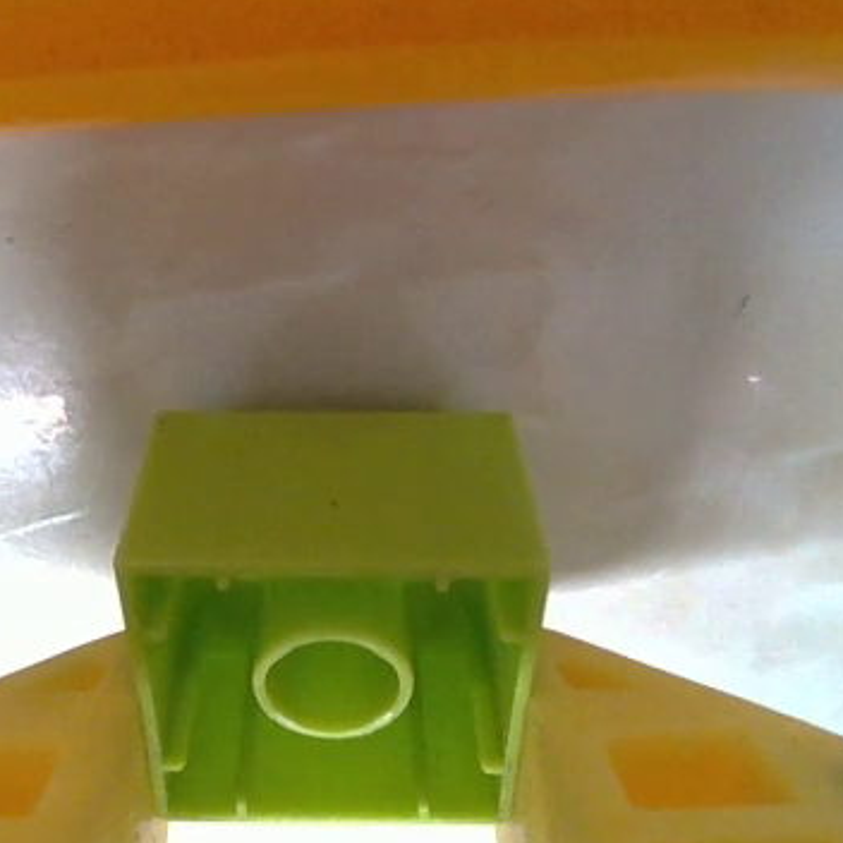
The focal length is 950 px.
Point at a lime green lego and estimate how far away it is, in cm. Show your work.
Location: (334, 575)
Endpoints: (125, 616), (540, 616)
Apparent size = 540 - 125 = 415 px
Actual size ≈ 3.2 cm
Depth = focal length × actual size / apparent size = 950 × 3.2 / 415 = 7.3 cm
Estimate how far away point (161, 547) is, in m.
0.07
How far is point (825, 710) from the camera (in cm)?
10.9
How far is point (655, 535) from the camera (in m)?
0.10
